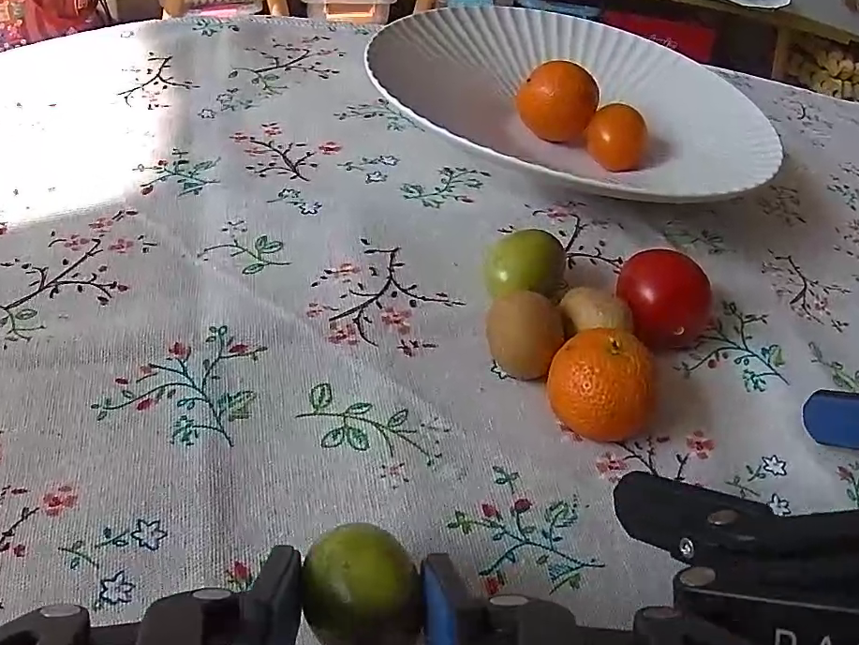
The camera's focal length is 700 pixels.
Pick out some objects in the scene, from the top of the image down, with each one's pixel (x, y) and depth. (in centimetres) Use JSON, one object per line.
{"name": "white plate", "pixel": [458, 73], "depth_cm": 33.6}
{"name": "orange tangerine", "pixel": [558, 100], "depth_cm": 30.1}
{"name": "red tomato", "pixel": [669, 297], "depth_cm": 22.4}
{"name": "brown kiwi", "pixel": [525, 330], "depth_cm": 21.6}
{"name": "orange tangerine", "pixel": [600, 383], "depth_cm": 19.5}

